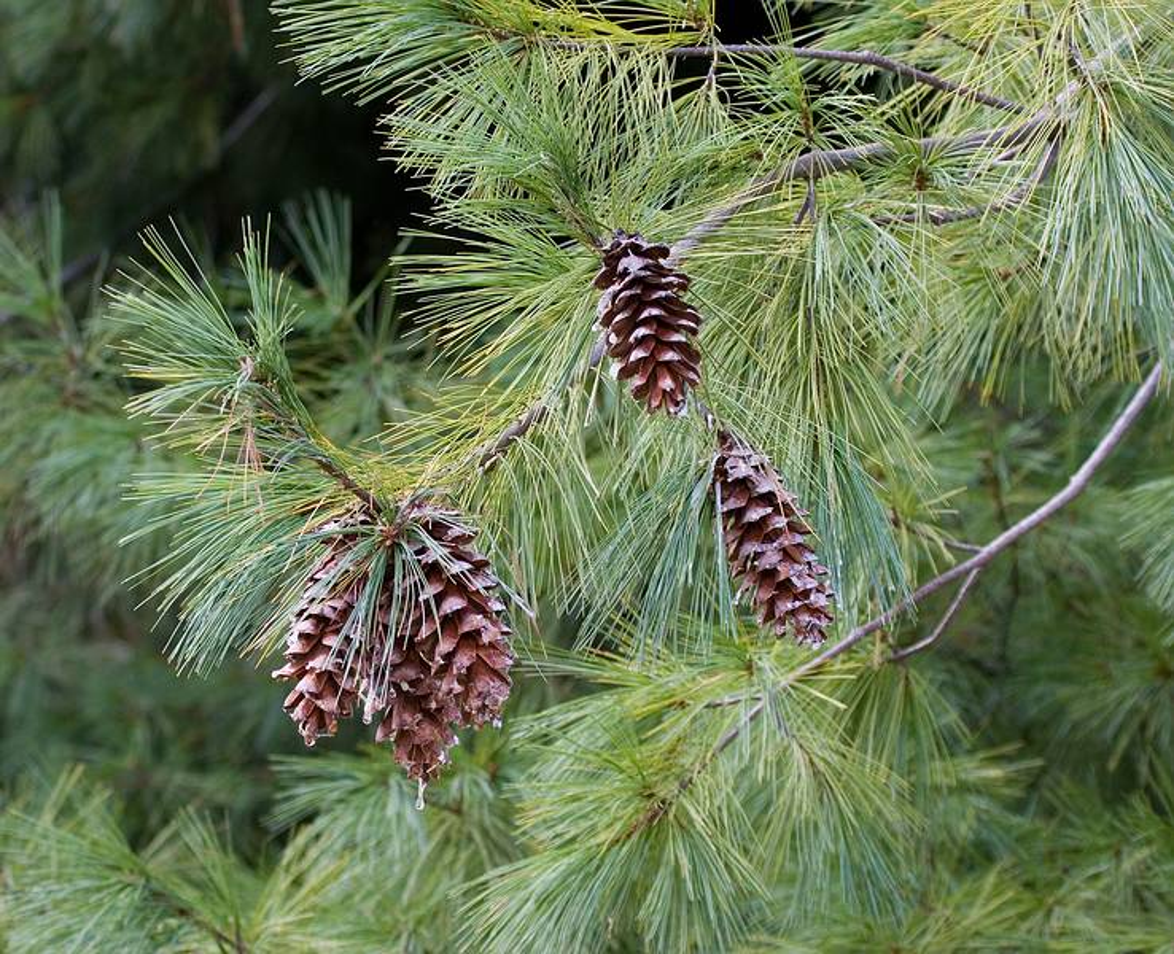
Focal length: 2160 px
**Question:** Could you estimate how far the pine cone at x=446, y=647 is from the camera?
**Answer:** Depth: 1.083 metres.

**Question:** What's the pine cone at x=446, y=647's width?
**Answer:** The pine cone at x=446, y=647: about 0.062 metres.

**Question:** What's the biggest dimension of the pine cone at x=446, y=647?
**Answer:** 0.135 metres or so.

